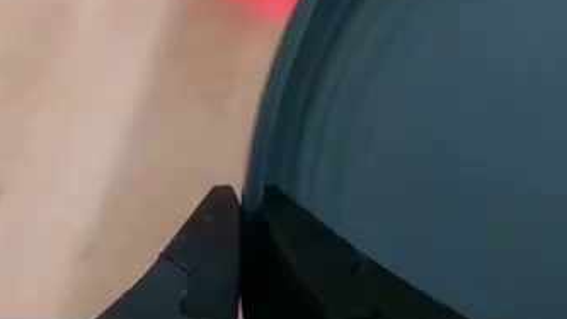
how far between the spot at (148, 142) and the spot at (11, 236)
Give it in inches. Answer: Straight line: 3.1 inches.
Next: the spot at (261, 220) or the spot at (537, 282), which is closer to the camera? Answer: The spot at (261, 220), I think.
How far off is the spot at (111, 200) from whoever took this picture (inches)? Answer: Roughly 10.1 inches from the viewpoint.
